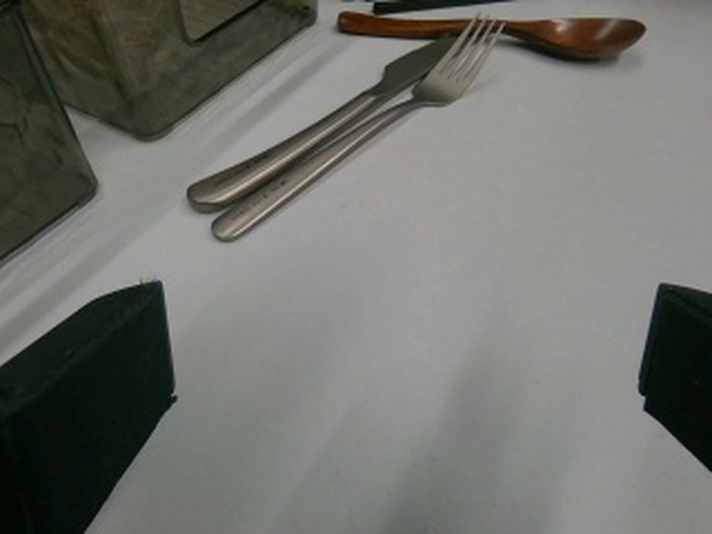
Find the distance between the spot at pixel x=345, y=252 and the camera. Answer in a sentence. The spot at pixel x=345, y=252 sits about 0.192 m away.
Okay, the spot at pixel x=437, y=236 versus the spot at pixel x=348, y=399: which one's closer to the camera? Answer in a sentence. It looks like the spot at pixel x=348, y=399 is nearer.
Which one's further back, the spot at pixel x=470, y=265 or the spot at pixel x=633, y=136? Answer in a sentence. The more distant is the spot at pixel x=633, y=136.
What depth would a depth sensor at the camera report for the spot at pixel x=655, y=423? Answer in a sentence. That's 0.155 m.
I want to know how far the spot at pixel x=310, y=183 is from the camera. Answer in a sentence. That's 0.214 m.
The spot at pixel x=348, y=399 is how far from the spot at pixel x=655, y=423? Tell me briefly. Around 0.100 m.
